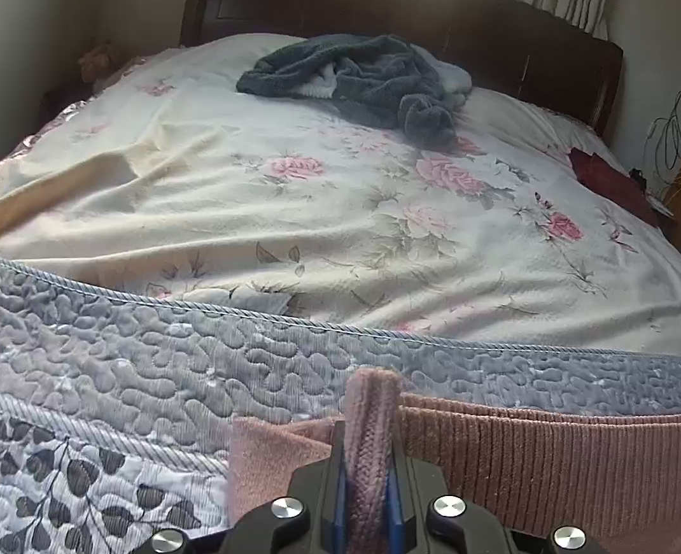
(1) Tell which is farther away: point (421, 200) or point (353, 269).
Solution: Point (421, 200), by depth.
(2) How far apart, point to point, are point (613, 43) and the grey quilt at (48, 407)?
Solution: It's about 2061 millimetres.
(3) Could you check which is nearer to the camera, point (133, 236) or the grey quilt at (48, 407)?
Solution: That's the grey quilt at (48, 407).
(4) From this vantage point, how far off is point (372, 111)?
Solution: 863 millimetres.
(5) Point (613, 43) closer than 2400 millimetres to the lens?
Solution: yes
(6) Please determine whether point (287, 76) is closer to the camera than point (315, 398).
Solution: no
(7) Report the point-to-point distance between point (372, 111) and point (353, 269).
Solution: My estimate is 559 millimetres.
